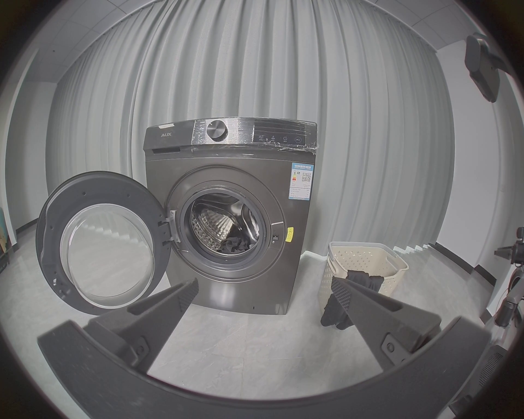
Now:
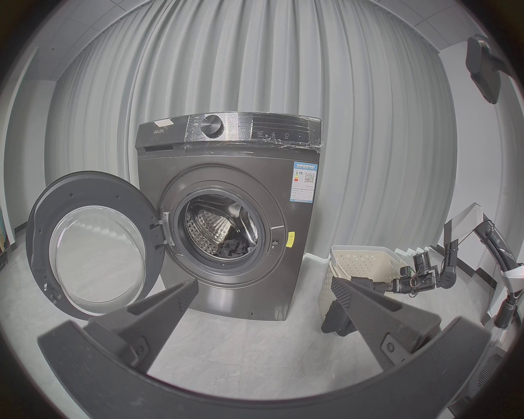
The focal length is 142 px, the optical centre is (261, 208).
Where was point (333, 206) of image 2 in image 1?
[331, 204]
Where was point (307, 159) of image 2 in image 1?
[304, 161]
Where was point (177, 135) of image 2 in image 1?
[184, 138]
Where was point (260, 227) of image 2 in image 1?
[261, 223]
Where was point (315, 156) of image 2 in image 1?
[311, 157]
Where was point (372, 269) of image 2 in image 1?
[369, 265]
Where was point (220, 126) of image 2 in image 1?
[225, 130]
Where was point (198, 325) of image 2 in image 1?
[202, 319]
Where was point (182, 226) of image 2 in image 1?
[187, 223]
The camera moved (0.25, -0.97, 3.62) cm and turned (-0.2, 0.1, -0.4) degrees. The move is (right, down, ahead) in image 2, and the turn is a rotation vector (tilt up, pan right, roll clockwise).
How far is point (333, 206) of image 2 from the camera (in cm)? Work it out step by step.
Same point in image 1: (331, 204)
Lens distortion: small
Corrected for the turn = (331, 204) rotated by (0.2, -0.1, 0.4) degrees = (331, 204)
Parallax in x = 331 - 333 = -2 px, too small to triangulate
Depth ≈ 97.2 cm
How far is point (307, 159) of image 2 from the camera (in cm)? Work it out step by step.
Same point in image 1: (304, 161)
Lens distortion: small
Corrected for the turn = (304, 161) rotated by (0.2, -0.1, 0.4) degrees = (304, 161)
Parallax in x = 304 - 307 = -3 px, too small to triangulate
Depth ≈ 36.1 cm
